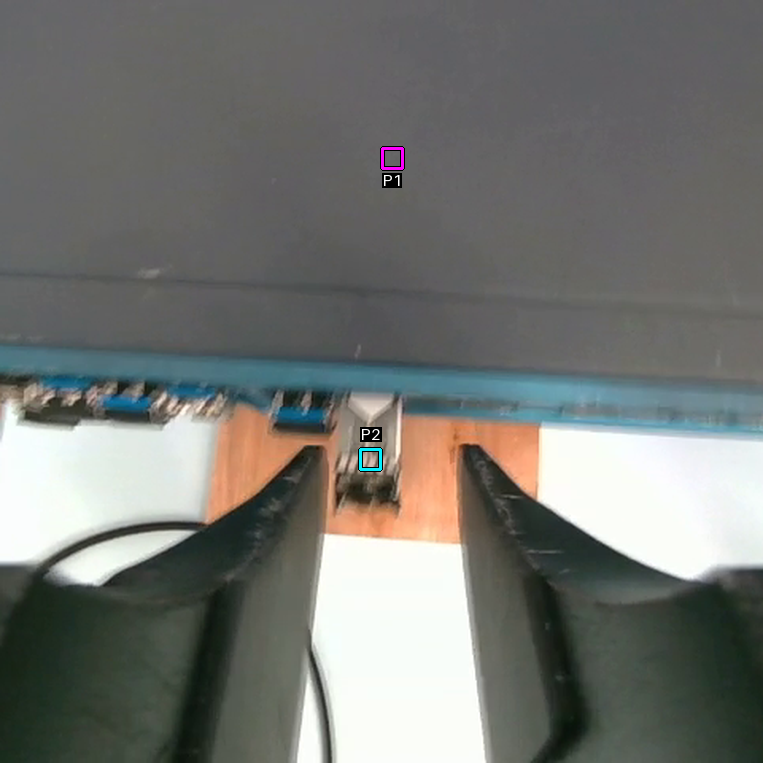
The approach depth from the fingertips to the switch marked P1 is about 45 millimetres.
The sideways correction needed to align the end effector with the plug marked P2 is 4 millimetres to the left.
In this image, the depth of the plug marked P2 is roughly 135 millimetres.
